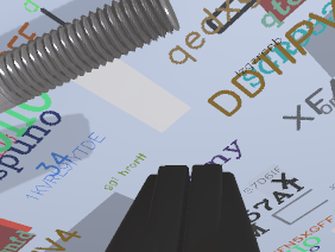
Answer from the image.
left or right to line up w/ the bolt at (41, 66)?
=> left
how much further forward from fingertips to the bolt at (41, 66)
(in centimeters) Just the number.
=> 1.4
